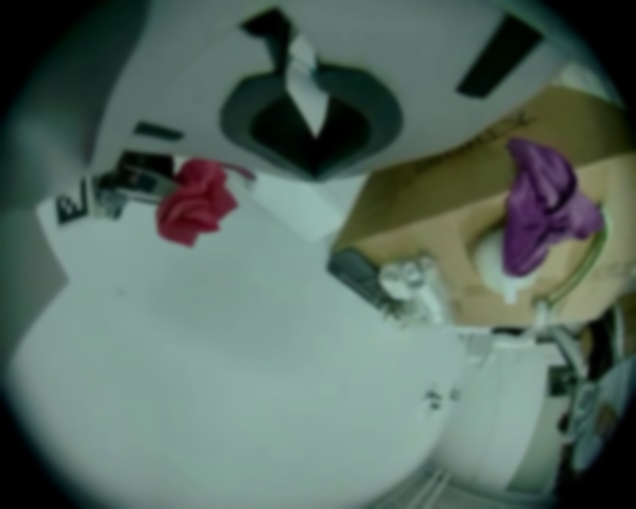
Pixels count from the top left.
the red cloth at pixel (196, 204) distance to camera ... 163 mm
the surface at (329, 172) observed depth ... 93 mm
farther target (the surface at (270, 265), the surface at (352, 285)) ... the surface at (352, 285)
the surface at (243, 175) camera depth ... 206 mm
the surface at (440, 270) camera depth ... 303 mm
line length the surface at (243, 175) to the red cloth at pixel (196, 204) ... 85 mm
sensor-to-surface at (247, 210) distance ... 359 mm
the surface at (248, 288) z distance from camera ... 334 mm
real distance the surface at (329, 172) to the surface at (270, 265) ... 315 mm
